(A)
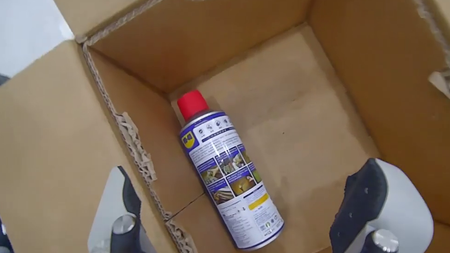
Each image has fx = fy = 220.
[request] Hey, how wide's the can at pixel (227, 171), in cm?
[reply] It's about 5.9cm across.
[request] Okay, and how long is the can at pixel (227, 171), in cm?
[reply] Around 19.3cm long.
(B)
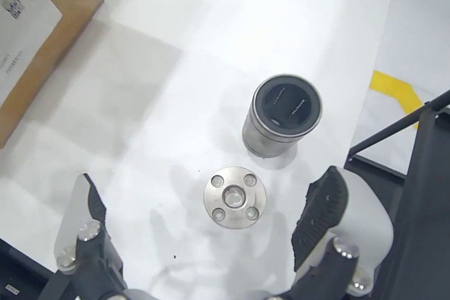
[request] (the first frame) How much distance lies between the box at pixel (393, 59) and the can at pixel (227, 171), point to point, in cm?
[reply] Roughly 18.7cm.
